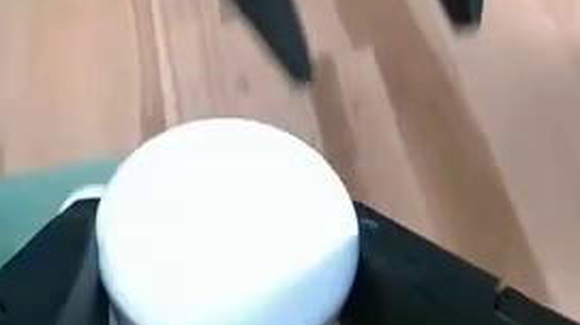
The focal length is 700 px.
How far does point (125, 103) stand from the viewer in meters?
0.425

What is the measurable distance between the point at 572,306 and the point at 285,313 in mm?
309

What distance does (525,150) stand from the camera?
40.4cm

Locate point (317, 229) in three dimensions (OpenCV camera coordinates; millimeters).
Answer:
(3, 9, 95)

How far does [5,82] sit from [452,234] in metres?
0.290

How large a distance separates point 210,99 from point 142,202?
1.102 feet

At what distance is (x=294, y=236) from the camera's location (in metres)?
0.094

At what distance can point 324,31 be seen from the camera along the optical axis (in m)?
0.448

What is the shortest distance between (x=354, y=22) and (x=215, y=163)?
366 mm

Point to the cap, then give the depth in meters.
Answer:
(225, 236), 0.093 meters

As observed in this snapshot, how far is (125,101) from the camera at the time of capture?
426mm

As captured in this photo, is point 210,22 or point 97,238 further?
point 210,22

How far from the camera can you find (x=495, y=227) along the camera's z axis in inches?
15.10

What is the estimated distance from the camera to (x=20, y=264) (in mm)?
78

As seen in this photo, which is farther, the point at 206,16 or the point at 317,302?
the point at 206,16

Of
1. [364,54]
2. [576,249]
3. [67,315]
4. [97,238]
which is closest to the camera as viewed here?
[67,315]

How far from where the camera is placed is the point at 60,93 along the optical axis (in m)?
0.431

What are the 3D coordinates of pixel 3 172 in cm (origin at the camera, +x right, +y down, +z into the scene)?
(-17.6, 0.7, 40.4)
